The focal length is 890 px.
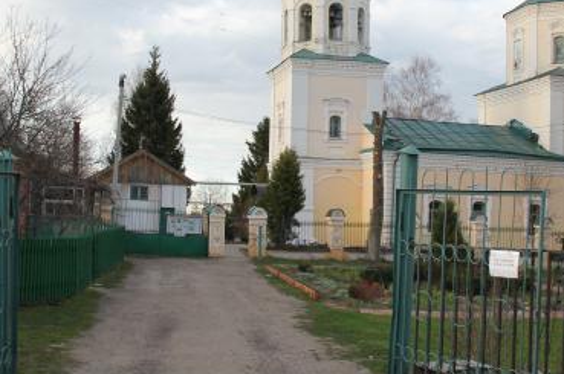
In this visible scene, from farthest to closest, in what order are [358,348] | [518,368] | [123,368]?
1. [358,348]
2. [123,368]
3. [518,368]

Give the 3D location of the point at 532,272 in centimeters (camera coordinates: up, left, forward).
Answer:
(-70, -206, 722)

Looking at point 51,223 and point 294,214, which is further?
point 294,214

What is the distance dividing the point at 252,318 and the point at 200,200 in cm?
5511

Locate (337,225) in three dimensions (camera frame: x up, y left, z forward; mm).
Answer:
(-1660, -2401, 38598)

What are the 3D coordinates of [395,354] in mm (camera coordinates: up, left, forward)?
(-1604, -1081, 8453)

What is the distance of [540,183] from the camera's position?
4649 cm

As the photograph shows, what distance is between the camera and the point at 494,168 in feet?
148

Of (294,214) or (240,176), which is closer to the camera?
(294,214)

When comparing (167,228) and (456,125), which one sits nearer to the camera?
(167,228)

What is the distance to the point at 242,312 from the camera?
18398mm

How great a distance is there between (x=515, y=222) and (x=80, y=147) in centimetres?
3389

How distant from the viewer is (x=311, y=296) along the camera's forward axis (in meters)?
21.8

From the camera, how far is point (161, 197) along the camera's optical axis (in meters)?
53.4

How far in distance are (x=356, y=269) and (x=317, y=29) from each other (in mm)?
21545

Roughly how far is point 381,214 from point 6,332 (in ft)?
92.2

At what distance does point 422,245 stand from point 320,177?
40.7 m

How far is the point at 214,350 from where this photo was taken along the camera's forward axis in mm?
13243

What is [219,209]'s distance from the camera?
37440mm

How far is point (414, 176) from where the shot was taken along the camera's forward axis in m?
8.36

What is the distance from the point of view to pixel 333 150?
4912 cm

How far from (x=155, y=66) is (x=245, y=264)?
36.8 m

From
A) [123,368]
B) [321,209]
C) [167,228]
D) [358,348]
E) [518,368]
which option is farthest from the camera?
[321,209]
